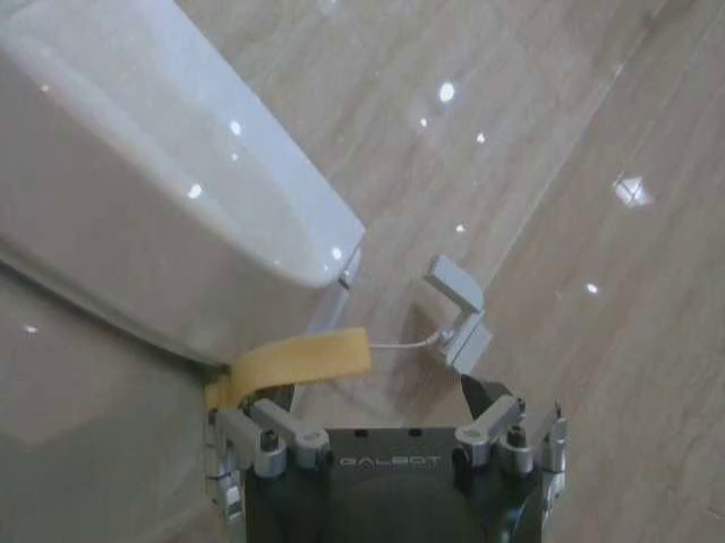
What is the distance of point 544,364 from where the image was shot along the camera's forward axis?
22.12 inches

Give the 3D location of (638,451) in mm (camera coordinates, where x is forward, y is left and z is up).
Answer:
(365, -273, -128)

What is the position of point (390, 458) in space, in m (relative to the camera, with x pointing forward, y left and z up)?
(0.129, -0.009, -0.047)

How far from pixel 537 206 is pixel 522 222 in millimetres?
50

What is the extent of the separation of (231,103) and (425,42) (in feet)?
2.094

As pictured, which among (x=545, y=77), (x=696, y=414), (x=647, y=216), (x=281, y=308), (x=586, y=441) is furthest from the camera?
(x=545, y=77)

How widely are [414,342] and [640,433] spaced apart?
19.71 inches

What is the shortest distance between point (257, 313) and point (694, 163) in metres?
0.655

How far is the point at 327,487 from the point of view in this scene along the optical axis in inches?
4.74

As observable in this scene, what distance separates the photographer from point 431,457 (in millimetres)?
129

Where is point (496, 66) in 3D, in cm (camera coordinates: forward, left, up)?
(93.6, -33.6, 41.3)

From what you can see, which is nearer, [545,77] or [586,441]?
[586,441]

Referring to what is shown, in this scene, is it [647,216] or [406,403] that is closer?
[647,216]

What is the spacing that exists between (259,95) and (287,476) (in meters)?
0.784

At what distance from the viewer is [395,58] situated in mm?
866

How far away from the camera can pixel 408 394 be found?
2.750 ft

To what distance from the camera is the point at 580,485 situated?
1.301ft

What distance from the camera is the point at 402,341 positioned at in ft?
2.752

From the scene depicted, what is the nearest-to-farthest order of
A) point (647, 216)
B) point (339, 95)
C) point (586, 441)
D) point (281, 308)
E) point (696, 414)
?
point (281, 308) < point (696, 414) < point (586, 441) < point (647, 216) < point (339, 95)

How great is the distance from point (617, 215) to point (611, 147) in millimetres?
228

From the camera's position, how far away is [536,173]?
94.0 centimetres

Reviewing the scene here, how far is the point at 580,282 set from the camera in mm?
604

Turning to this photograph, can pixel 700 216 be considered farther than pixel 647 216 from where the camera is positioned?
No
